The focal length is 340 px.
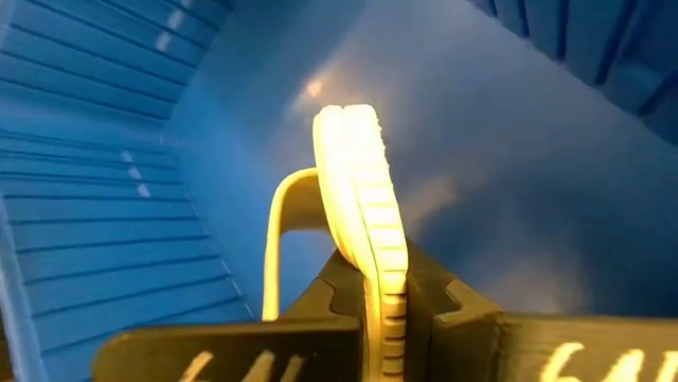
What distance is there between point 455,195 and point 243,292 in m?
0.272

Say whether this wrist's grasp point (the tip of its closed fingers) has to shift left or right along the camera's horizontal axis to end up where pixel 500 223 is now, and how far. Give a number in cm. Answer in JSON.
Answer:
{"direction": "right", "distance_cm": 11.2}

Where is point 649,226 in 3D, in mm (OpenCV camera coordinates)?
(202, 22, 226)

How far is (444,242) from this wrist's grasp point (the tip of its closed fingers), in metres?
0.201

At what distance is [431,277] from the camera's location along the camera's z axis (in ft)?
0.248

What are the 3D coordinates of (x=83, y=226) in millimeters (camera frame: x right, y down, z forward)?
(-264, 34, 343)

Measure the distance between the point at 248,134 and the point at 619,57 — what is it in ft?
1.159

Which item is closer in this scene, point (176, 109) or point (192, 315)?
point (192, 315)

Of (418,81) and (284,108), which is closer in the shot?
(418,81)

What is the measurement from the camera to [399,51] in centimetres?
32.1

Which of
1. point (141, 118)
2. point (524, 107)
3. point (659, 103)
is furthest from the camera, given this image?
point (141, 118)

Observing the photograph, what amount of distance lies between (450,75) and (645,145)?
5.76 inches

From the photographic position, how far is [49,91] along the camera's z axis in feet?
1.286

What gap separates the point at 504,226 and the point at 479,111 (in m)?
0.095

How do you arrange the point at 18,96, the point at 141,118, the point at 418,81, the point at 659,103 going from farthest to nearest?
the point at 141,118 > the point at 18,96 > the point at 418,81 > the point at 659,103

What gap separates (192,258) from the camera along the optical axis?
15.82 inches

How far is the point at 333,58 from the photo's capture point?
359mm

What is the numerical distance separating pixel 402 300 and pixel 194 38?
1.567 ft

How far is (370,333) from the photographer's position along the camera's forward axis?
0.262 ft

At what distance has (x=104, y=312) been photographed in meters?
0.299

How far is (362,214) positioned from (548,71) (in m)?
0.248

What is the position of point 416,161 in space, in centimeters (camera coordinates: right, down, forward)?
(6.4, -2.7, 30.9)

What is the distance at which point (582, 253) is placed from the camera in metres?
0.244

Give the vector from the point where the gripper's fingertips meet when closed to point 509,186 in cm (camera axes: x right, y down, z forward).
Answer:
(11.8, -2.4, 16.1)

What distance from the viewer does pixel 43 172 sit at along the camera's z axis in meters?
0.358

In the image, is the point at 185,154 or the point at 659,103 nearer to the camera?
the point at 659,103

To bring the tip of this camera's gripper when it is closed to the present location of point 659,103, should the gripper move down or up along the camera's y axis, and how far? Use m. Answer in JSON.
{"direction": "up", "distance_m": 0.070}
